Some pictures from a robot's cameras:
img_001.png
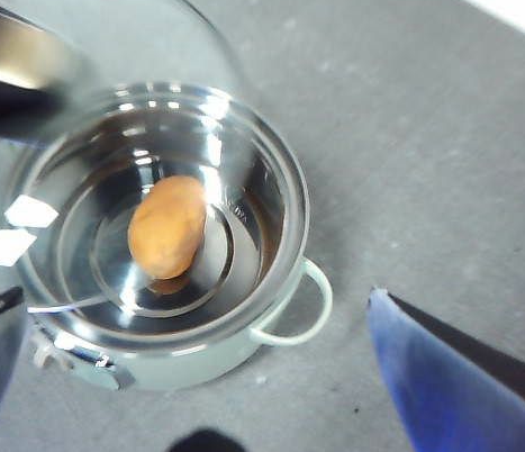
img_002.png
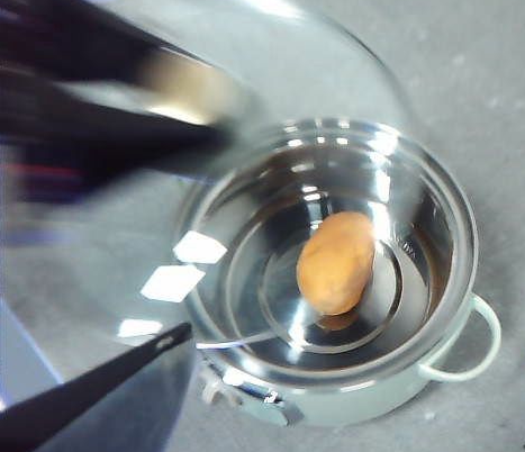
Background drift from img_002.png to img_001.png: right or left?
left
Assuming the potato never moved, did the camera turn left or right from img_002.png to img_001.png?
right
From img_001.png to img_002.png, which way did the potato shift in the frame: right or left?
right
